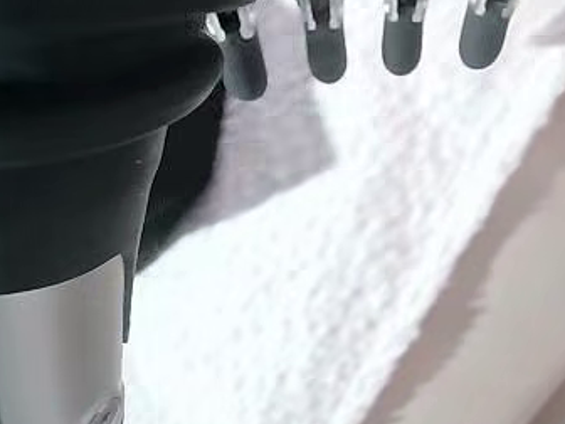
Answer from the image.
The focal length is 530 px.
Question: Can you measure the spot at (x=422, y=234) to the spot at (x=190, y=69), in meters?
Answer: 0.238 m

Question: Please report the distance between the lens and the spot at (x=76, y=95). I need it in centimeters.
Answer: 5.9 cm

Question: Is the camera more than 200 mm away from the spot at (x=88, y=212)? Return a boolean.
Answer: false

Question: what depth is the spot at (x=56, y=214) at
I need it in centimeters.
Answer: 6.9 cm

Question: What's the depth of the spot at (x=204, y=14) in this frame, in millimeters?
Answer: 68 mm

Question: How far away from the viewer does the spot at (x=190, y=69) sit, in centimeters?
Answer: 6.7 cm

